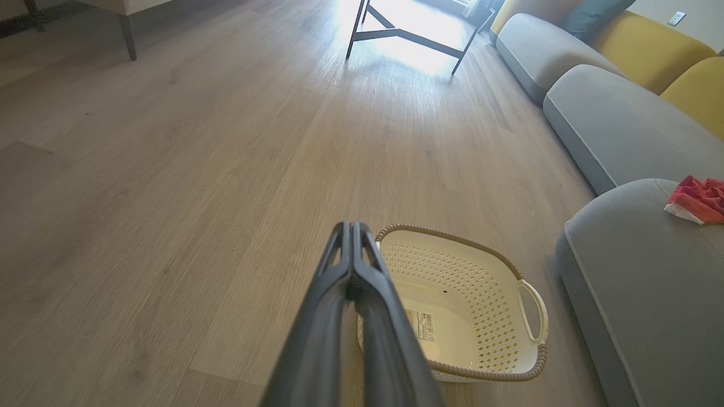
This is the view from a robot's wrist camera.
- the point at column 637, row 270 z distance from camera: 51 centimeters
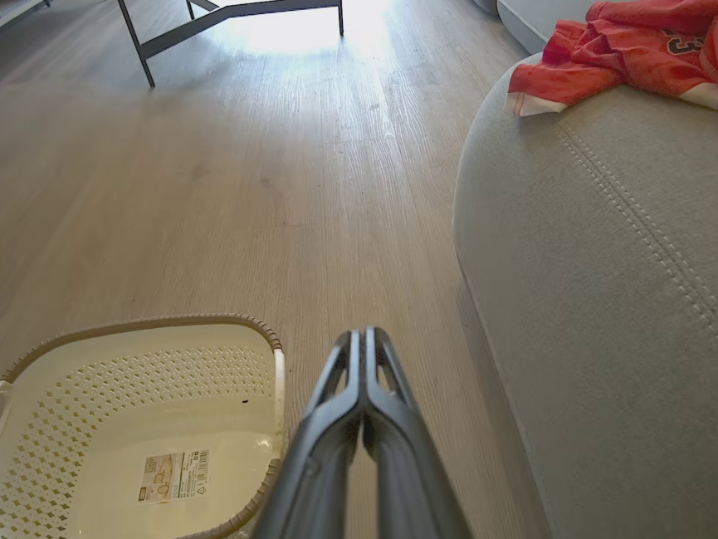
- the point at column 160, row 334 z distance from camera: 43 centimeters
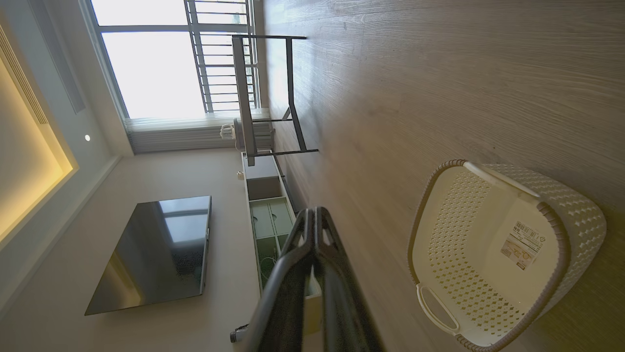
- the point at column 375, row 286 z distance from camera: 101 centimeters
